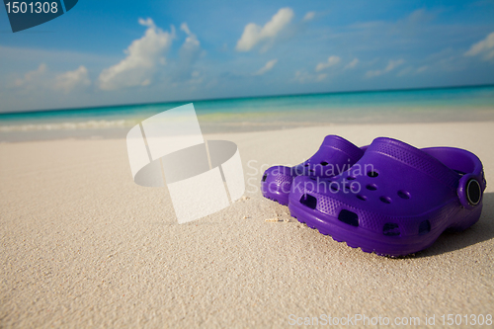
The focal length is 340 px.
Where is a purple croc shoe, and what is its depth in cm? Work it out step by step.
Position in the image: (394, 197)
Edges: (291, 212), (485, 185)
Size in the image = √((485 - 291)² + (212 - 185)²) = 196 px
True size ≈ 15.5 cm
Distance = focal length · true size / size in the image = 340 · 15.5 / 196 = 26.9 cm
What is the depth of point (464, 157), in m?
0.322
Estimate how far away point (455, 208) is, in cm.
26.9
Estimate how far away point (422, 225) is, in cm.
25.3
